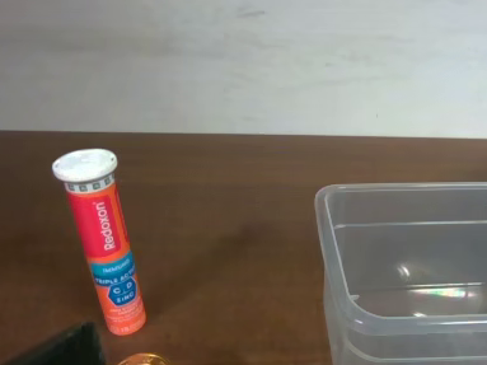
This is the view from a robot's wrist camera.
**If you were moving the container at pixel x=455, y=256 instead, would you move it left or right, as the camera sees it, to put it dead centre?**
Left.

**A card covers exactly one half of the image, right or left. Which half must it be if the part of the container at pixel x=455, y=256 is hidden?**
Right.

